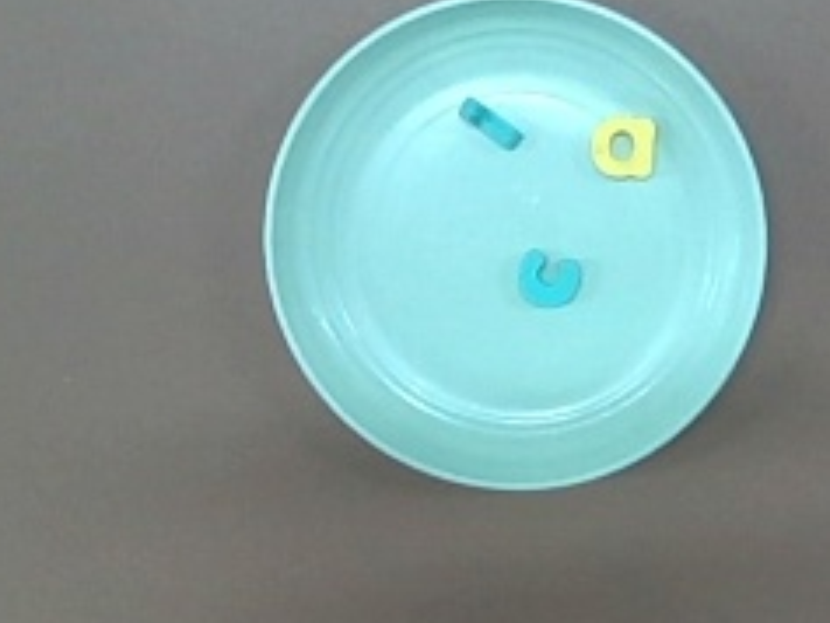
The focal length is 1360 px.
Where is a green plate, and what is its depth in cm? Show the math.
Pixel: (415, 197)
Endpoints: (267, 241), (765, 241)
Apparent size = 765 − 267 = 498 px
Real size ≈ 19.6 cm
Distance = focal length × real size ÷ apparent size = 1360 × 19.6 ÷ 498 = 53.5 cm
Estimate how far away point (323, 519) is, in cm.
58.4
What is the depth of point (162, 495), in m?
0.582
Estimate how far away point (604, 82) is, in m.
0.536
